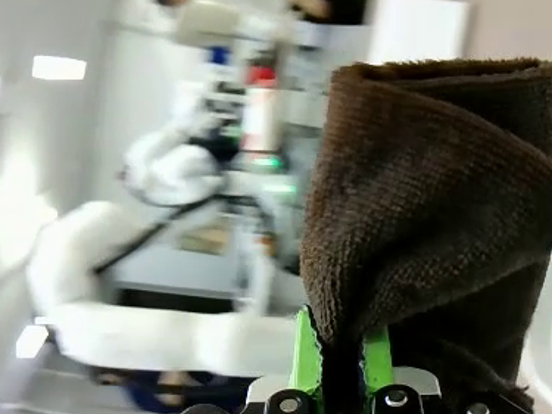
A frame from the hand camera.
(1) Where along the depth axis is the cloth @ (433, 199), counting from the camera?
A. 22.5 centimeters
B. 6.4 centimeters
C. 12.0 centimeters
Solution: C. 12.0 centimeters
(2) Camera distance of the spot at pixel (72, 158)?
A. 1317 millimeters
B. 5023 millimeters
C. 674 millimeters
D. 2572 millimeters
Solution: B. 5023 millimeters
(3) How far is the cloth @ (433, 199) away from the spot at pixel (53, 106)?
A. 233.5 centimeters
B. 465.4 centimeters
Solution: B. 465.4 centimeters
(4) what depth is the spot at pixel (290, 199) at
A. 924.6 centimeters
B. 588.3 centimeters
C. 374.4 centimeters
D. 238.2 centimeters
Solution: D. 238.2 centimeters
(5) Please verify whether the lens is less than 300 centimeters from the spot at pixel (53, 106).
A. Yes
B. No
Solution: B. No
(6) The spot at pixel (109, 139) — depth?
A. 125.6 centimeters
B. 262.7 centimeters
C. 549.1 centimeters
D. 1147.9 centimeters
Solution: C. 549.1 centimeters
